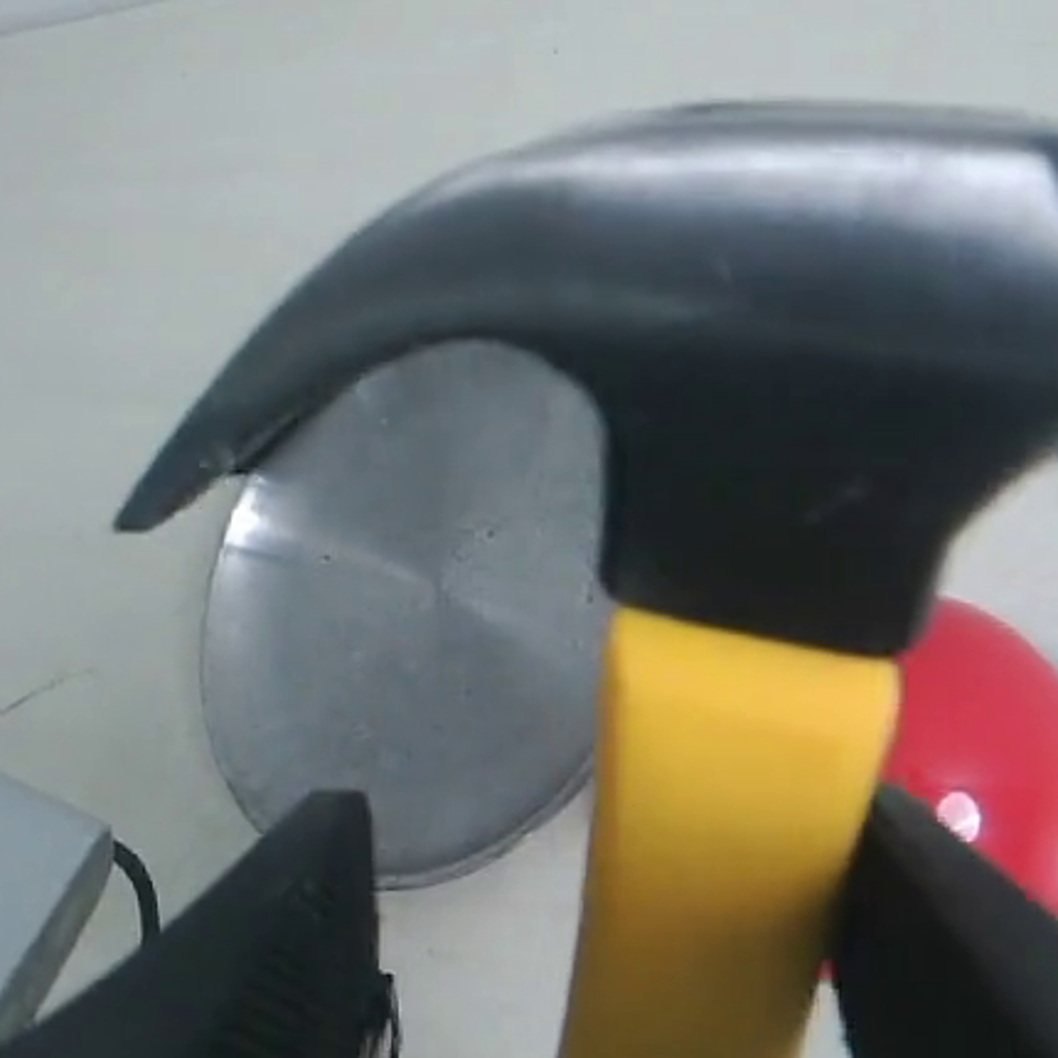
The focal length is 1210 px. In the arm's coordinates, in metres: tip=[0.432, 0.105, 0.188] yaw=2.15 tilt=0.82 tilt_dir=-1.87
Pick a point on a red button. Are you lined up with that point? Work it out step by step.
Red button: pixel (1000, 736)
Going straight down, the gripper lands at: (1034, 867)
Gap right in the picture ≈ -0.003 m
Gap up in the picture ≈ 0.027 m
Picture right, in the arm's axes = (cos(yaw), sin(yaw)) = (cos(2.15), sin(2.15)) = (-0.547, 0.837)
Picture up, in the arm's axes = (-sin(yaw), cos(yaw)) = (-0.837, -0.547)
Move = gap right · picture right + gap up · picture up = -0.003 · (-0.547, 0.837) + 0.027 · (-0.837, -0.547) = (-0.021, -0.017) m
Goal = tip + move = (0.432, 0.105) + (-0.021, -0.017) = (0.411, 0.088) m
Length of the move = √((-0.021)² + (-0.017)²) = 0.027 m
Lined up (within 0.02 m)? 0.027 ≥ 0.02, so no
